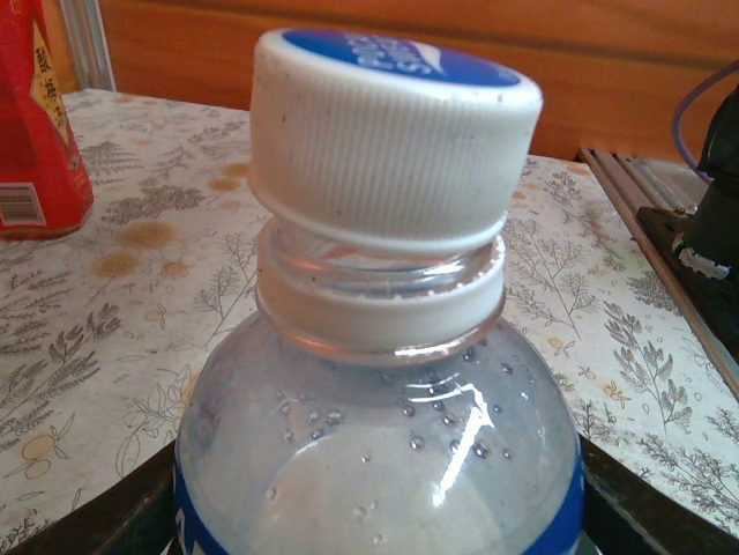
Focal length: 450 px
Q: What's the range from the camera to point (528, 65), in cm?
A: 57.8
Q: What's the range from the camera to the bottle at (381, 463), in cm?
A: 6.5
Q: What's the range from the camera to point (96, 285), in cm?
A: 27.5
